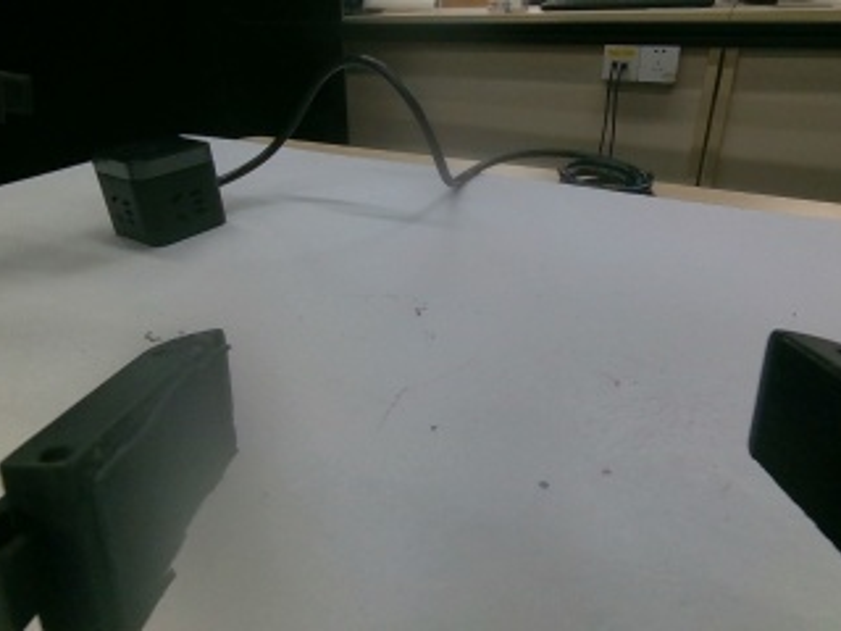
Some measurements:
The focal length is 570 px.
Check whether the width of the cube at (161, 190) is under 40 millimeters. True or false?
false

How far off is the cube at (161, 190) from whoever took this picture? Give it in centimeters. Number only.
35.6

